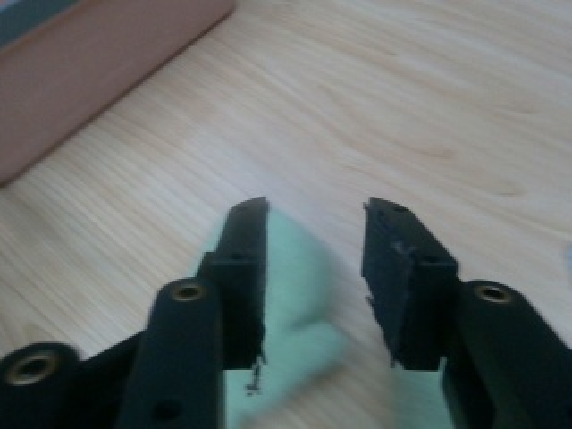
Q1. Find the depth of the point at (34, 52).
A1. The camera is 20.3 centimeters from the point at (34, 52).

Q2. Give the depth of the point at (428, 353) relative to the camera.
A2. Its depth is about 7.9 centimeters.

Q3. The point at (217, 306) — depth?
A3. I'd say 6.6 centimeters.

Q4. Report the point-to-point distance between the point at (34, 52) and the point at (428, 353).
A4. Around 23.5 centimeters, point to point.

